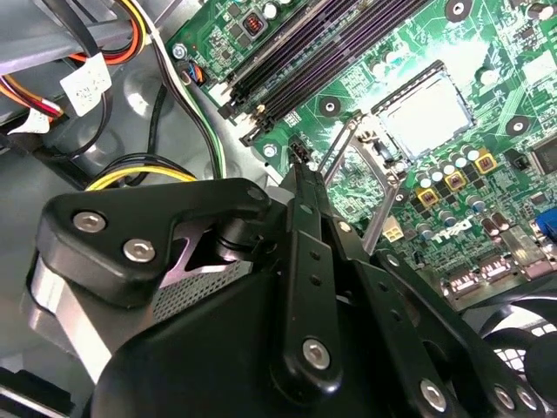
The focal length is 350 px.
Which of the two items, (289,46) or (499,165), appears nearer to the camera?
(289,46)

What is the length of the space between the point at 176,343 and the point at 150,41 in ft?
0.50

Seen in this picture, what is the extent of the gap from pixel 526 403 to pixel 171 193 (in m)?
0.10

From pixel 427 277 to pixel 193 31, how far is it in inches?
8.56

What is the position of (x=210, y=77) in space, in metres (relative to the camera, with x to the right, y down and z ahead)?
(-0.036, -0.070, 0.185)

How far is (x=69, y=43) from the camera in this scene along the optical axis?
0.11 m

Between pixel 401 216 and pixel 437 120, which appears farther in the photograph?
pixel 401 216

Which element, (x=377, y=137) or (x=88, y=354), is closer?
(x=88, y=354)

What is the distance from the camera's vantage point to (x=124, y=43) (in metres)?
0.16

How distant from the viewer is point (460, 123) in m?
0.19

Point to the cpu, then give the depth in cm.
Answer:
(426, 117), 18.5 cm

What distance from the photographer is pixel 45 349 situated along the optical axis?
16.0 centimetres

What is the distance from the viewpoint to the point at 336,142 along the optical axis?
19.7cm

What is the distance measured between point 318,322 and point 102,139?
0.20 meters

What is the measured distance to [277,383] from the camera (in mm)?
62

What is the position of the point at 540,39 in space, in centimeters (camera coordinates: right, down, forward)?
(12.8, -8.2, 16.7)

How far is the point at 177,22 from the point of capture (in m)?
0.18

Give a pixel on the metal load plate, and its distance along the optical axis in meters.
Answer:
(352,174), 0.213 meters

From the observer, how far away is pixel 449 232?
0.758ft
